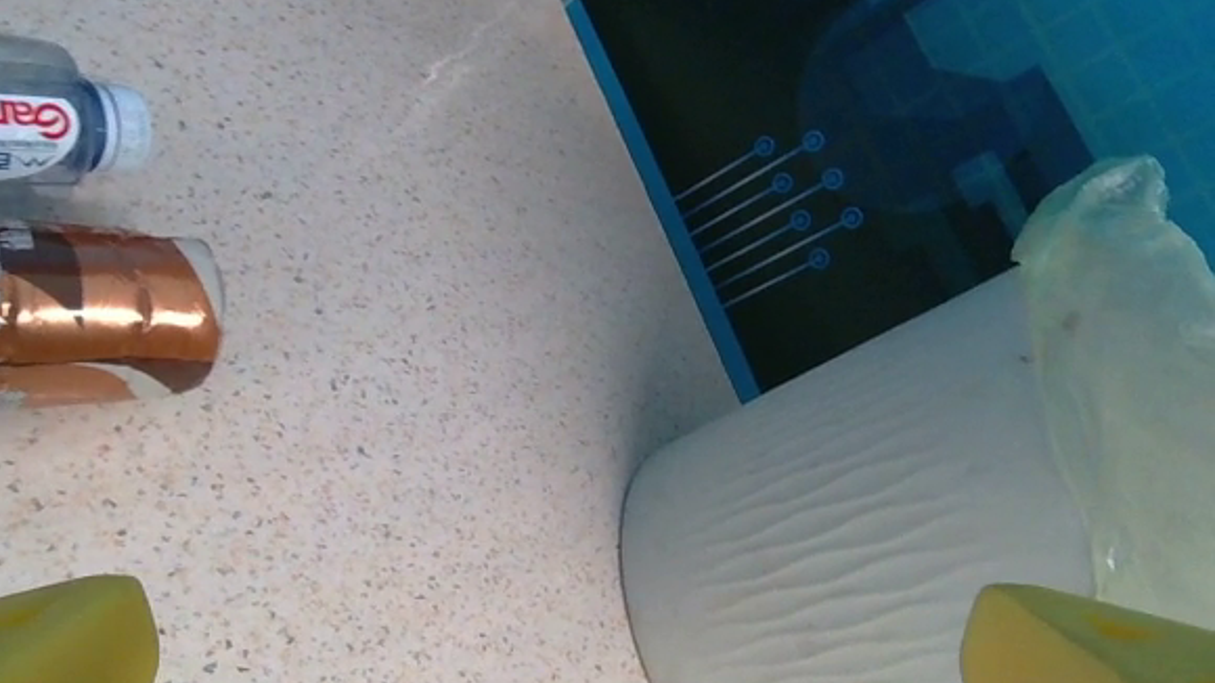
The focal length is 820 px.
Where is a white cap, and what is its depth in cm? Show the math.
Pixel: (128, 145)
Edges: (122, 86), (122, 170)
Size in pixels = 170 - 86 = 84 px
Actual size: about 3.0 cm
Distance from the camera = focal length * actual size / size in pixels = 820 * 3.0 / 84 = 29.3 cm
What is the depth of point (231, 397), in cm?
32.4
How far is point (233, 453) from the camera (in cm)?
31.5
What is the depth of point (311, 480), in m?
0.335
